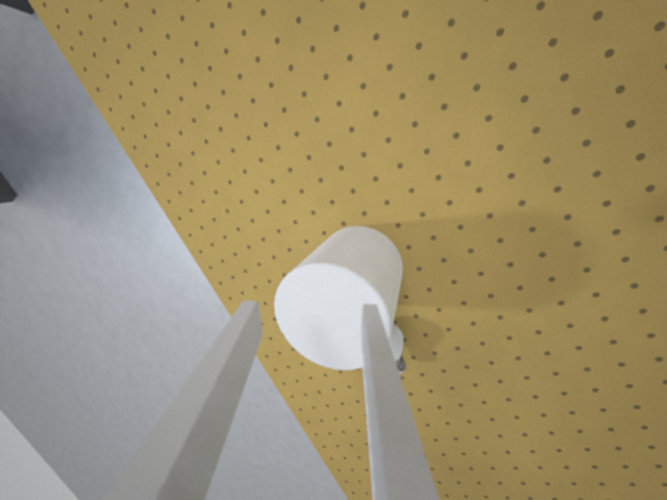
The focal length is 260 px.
**Question:** Give me the direct distance from the spot at [147, 374] to the cylinder at [339, 296]. Use inches. Digits only.
**Answer:** 76.0

**Question:** Could you tell me how far apart the spot at [439, 344] and the spot at [22, 131] really are? Use inches. Digits only.
**Answer:** 73.9

**Question:** The spot at [250, 398] and the spot at [147, 374]: how much farther off is the second one? Use inches. Digits only.
**Answer:** 9.2

**Question:** Please estimate how far the spot at [93, 149] lies from the spot at [68, 176]. Use inches. Digits only.
**Answer:** 9.7

